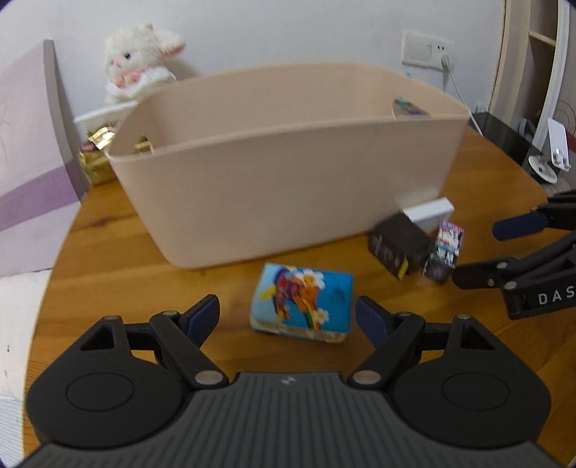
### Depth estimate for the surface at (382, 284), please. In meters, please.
0.21m or so.

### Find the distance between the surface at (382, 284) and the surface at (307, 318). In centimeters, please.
My estimate is 8cm.

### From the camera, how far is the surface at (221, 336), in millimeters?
Somewhere near 180mm.

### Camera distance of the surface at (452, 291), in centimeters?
Roughly 19cm.

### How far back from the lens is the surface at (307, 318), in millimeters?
165mm, roughly.

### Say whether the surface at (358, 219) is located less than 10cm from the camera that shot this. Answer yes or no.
No.

